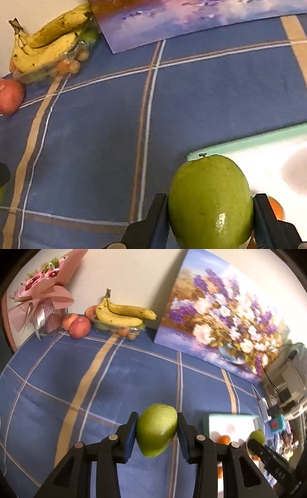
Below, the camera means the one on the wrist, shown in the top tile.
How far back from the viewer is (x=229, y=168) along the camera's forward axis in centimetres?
10.4

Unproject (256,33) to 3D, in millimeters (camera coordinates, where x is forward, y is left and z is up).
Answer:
(331, -140, 131)

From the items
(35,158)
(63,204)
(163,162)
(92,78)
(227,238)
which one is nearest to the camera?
(227,238)

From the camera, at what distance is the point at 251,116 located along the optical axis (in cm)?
25.9

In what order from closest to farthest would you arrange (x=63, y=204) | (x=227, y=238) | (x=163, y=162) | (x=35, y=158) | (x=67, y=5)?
(x=227, y=238) < (x=163, y=162) < (x=63, y=204) < (x=35, y=158) < (x=67, y=5)

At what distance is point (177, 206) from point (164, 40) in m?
0.35

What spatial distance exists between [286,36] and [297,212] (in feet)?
0.78

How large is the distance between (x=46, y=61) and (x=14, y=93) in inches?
4.56

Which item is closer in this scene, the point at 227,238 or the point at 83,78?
the point at 227,238

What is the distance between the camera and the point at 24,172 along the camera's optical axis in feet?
1.24

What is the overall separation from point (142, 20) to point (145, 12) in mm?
16

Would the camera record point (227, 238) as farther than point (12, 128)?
No

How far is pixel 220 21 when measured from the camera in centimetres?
36.6

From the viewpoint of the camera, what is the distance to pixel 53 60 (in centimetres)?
44.8

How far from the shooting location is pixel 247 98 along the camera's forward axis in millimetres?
273

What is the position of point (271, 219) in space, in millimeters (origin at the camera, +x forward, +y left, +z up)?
(85, -43, -36)

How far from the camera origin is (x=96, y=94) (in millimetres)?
398

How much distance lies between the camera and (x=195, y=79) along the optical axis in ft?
1.06

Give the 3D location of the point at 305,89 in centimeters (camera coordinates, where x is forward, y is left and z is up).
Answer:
(24.5, -16.3, 4.0)

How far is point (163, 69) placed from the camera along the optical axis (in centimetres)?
36.0

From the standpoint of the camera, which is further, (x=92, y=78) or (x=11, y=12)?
(x=11, y=12)

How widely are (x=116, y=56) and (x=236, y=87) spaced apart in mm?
235

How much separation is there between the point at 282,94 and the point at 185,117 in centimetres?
11.4
